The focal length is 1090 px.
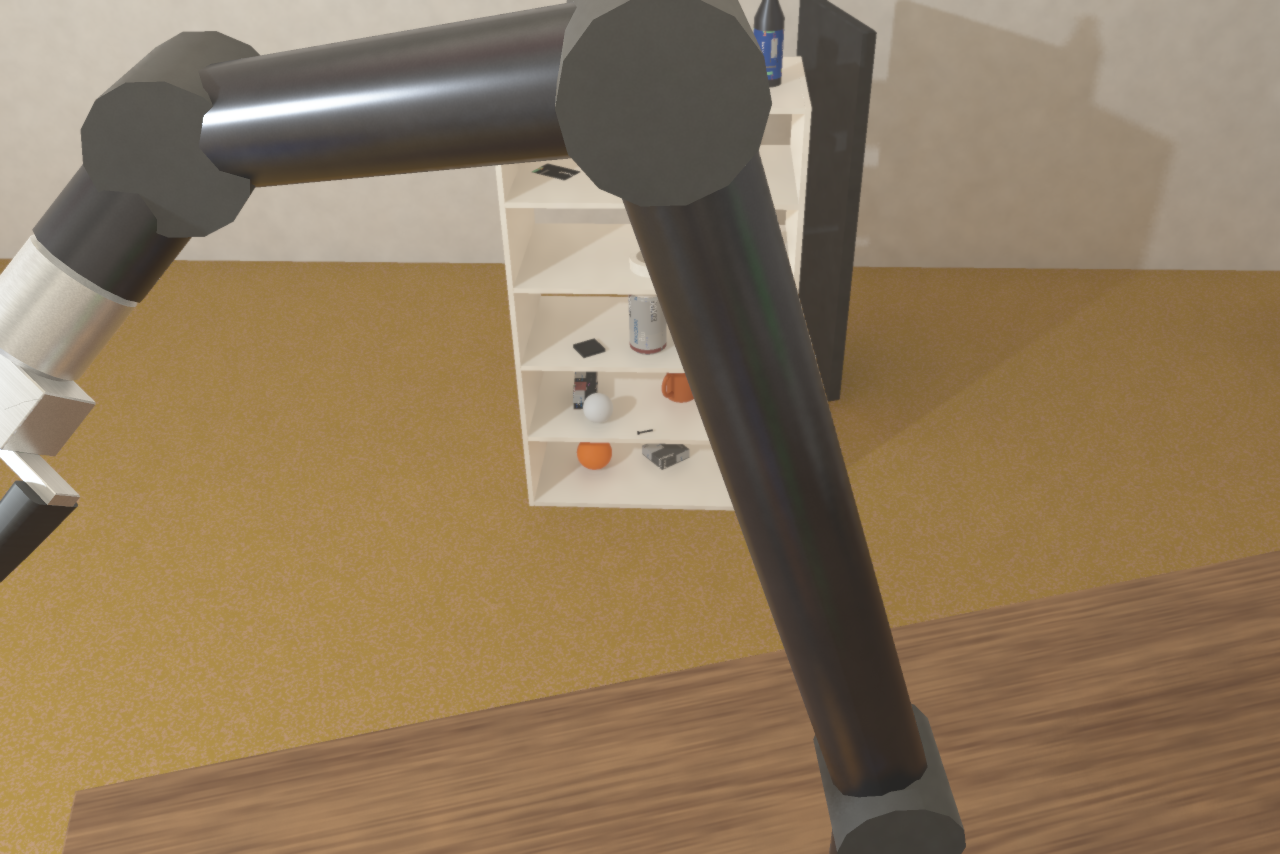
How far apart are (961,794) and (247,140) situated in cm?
61.3

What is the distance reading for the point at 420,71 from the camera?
36.2 cm

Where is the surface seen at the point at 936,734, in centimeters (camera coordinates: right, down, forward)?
(21.4, 22.2, 78.5)

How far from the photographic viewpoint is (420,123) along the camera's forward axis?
0.367m

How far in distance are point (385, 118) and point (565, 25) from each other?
0.246ft

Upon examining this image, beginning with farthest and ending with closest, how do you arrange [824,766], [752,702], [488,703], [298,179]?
[488,703]
[752,702]
[824,766]
[298,179]

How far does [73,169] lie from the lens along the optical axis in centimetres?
342.4

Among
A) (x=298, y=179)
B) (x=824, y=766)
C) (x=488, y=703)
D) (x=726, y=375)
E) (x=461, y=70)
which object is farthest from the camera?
(x=488, y=703)

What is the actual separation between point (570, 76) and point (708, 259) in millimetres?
77

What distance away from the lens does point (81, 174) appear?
1.413 feet

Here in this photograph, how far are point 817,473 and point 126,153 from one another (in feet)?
0.955

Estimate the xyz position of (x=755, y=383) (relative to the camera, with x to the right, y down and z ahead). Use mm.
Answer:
(41, -15, 387)

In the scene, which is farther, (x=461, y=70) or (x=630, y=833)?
(x=630, y=833)

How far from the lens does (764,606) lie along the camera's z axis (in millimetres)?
2209

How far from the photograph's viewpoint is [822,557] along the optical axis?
0.437 metres

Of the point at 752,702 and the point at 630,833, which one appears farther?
the point at 752,702

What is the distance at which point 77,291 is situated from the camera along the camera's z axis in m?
0.430

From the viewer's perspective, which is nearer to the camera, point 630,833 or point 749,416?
point 749,416

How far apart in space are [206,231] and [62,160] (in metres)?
3.476

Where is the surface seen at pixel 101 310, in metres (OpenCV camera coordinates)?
(-0.217, -0.047, 0.439)

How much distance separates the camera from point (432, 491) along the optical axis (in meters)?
2.543

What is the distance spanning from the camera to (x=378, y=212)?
11.296 ft

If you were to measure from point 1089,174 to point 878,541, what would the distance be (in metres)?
1.552
